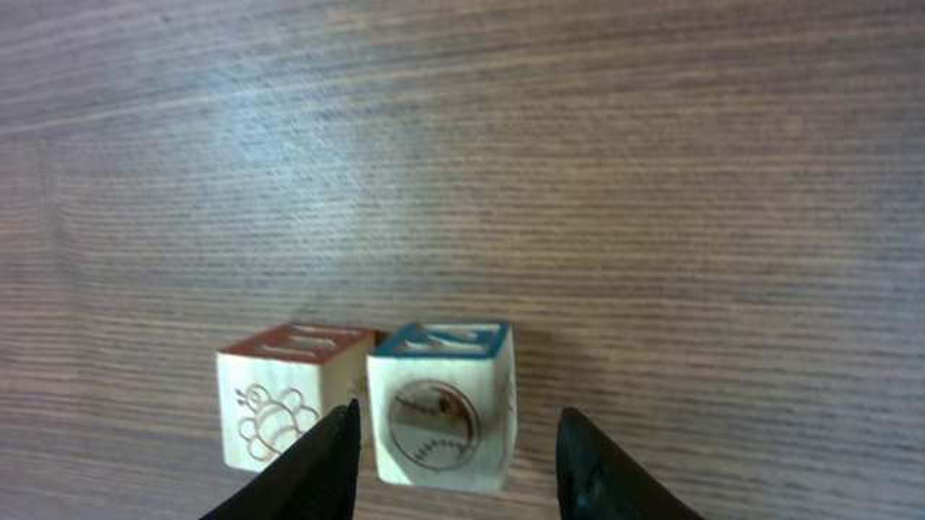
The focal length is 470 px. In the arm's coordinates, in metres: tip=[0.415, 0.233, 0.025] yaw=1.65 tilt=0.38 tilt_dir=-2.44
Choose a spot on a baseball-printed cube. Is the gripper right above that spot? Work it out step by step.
Baseball-printed cube: pixel (441, 367)
Going straight down, the gripper lands at: (462, 420)
Gap right in the image ≈ -0.004 m
Gap up in the image ≈ 0.011 m
Image right, in the arm's axes = (cos(yaw), sin(yaw)) = (cos(1.65), sin(1.65)) = (-0.079, 0.997)
Image up, in the arm's axes = (-sin(yaw), cos(yaw)) = (-0.997, -0.079)
Move = gap right × image right + gap up × image up = -0.004 × (-0.079, 0.997) + 0.011 × (-0.997, -0.079) = (-0.011, -0.005) m
Target = tip + move = (0.415, 0.233) + (-0.011, -0.005) = (0.404, 0.228) m
Length of the move = √((-0.011)² + (-0.005)²) = 0.012 m
Lined up (within 0.02 m)? 0.012 < 0.02, so yes
